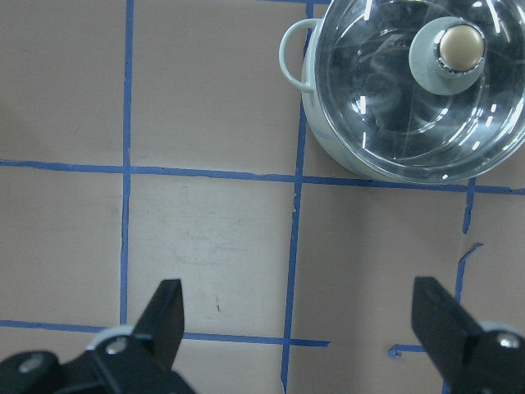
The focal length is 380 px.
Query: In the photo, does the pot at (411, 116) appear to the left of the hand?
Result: No.
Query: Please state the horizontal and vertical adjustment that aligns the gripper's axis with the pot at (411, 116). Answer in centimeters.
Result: Right 15.1 cm, then up 6.9 cm.
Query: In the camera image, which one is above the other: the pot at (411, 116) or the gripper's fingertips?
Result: The pot at (411, 116).
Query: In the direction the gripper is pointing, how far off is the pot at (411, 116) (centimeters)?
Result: Roughly 32.2 cm.
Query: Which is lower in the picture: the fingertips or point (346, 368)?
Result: Point (346, 368).
